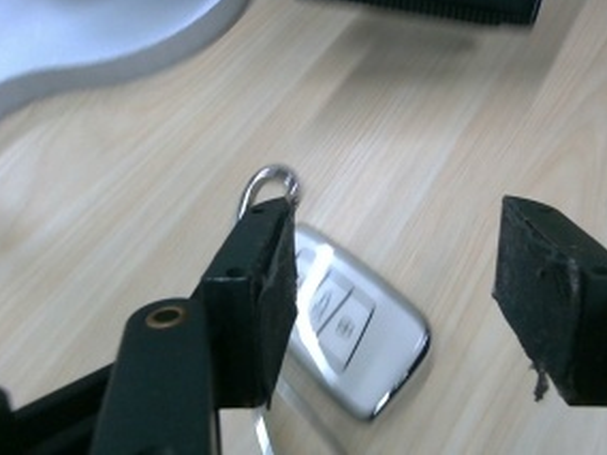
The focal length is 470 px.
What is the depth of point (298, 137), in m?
0.210
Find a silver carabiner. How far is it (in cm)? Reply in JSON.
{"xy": [274, 171], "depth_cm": 20.1}
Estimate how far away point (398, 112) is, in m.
0.216
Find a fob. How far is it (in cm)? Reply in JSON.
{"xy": [360, 340], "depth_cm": 15.2}
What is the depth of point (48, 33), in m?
0.225
